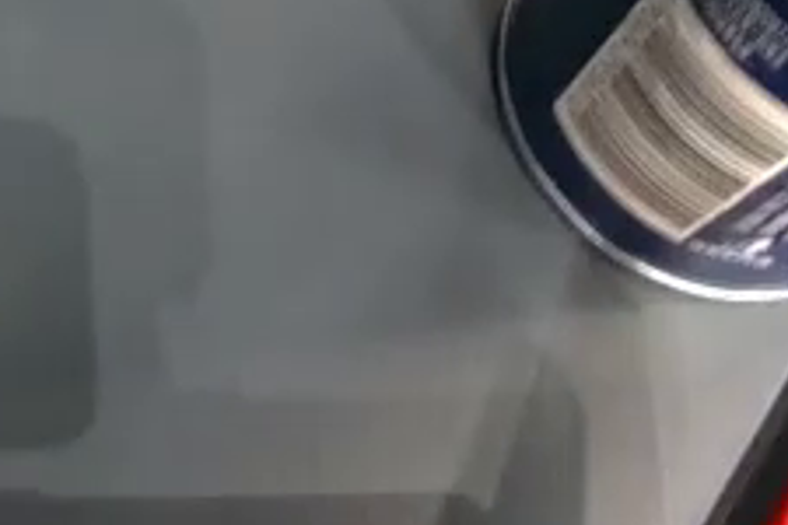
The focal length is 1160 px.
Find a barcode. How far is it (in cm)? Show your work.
Position in the image: (684, 138)
Opposite edges: (605, 50), (749, 193)
Size in pixels = sqrt((749 - 605)**2 + (193 - 50)**2) = 203 px
True size ~ 2.4 cm
Depth = focal length * true size / size in pixels = 1160 * 2.4 / 203 = 13.7 cm
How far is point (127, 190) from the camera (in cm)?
15.6
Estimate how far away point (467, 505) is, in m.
0.148
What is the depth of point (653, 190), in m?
0.146
